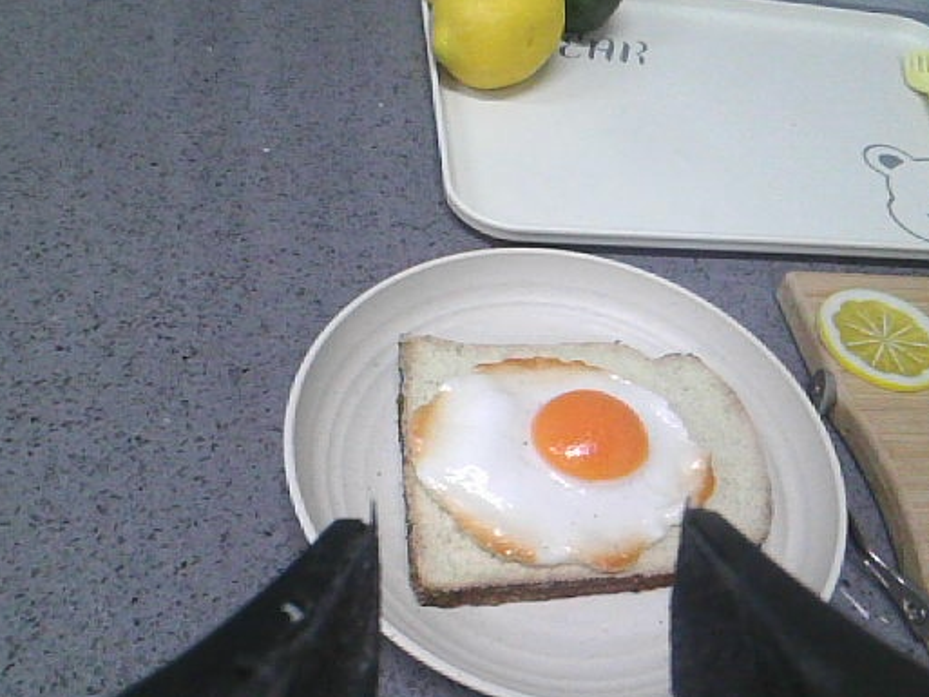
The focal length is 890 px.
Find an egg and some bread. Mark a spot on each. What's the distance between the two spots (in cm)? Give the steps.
Egg: at (567, 466), depth ≈ 30.7 cm
Bread: at (455, 571), depth ≈ 28.4 cm
Difference in the image plane ≈ 4.8 cm
Depth difference = 30.7 - 28.4 = 2.3 cm
Total distance = sqrt(difference in the image plane^2 + depth difference^2) = sqrt(4.8^2 + 2.3^2) = 5.3 cm
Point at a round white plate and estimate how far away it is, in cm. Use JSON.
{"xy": [584, 656], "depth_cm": 28.8}
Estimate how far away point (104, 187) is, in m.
0.400
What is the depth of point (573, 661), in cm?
28.6
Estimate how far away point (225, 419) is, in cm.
32.7
